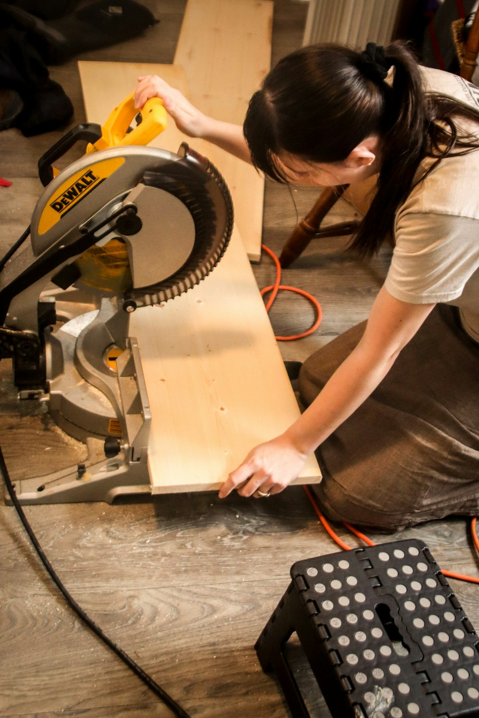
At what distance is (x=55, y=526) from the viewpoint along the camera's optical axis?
4.26ft

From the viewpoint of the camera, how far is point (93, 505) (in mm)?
1344

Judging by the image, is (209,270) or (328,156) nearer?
(328,156)

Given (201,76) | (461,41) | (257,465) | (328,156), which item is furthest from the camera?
(201,76)

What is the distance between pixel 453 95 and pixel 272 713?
1.10 m

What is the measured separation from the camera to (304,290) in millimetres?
1946

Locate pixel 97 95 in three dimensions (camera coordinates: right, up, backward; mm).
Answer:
(-460, 856, -2080)

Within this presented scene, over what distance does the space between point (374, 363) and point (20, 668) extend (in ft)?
2.66

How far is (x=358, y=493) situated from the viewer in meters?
1.33

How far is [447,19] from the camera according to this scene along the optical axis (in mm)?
2213

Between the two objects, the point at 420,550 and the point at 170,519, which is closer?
the point at 420,550

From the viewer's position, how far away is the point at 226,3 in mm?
2752

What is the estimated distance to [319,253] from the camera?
2.09 metres

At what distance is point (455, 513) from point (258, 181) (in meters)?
1.19

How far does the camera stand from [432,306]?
1.03m

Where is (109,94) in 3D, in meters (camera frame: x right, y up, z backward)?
(-0.43, 0.87, -2.10)

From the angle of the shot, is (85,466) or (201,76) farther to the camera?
(201,76)

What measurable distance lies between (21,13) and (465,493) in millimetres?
2367

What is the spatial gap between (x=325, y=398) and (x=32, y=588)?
656 millimetres

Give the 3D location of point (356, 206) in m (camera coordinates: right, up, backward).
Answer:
(0.39, 0.51, -2.13)

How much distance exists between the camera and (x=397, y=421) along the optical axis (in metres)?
1.36

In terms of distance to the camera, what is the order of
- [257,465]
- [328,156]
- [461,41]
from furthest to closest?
[461,41] > [257,465] > [328,156]

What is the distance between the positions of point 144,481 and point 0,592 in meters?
0.33
